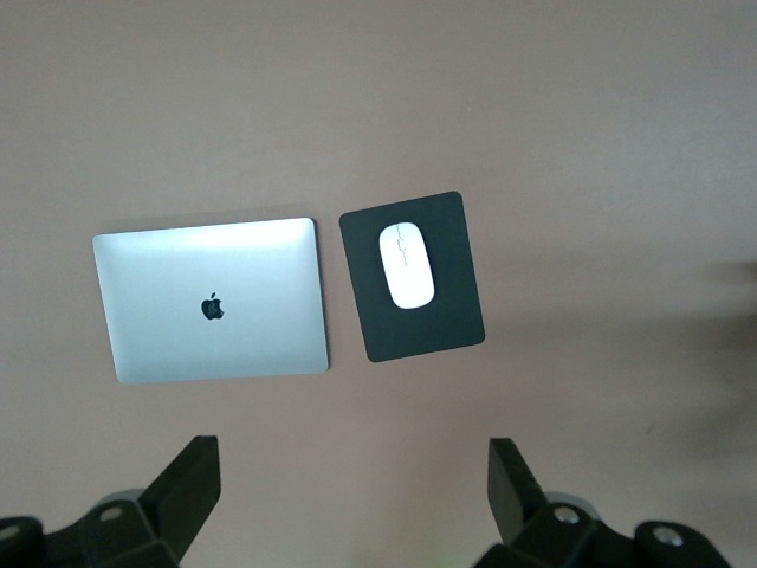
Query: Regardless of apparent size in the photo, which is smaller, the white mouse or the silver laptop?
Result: the white mouse
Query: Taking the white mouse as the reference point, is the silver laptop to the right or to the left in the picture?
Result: left
